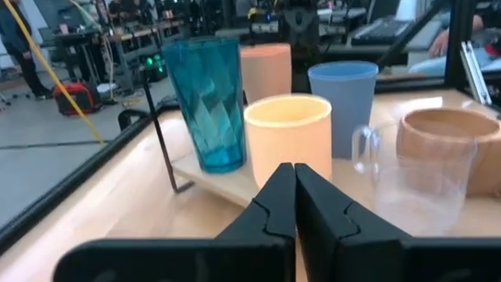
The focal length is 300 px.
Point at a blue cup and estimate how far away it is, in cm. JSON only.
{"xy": [341, 79], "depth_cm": 32.0}
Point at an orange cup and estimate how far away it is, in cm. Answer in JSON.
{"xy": [279, 141], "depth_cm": 26.4}
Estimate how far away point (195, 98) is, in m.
0.327
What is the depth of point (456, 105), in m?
0.606
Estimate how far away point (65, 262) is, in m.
0.035
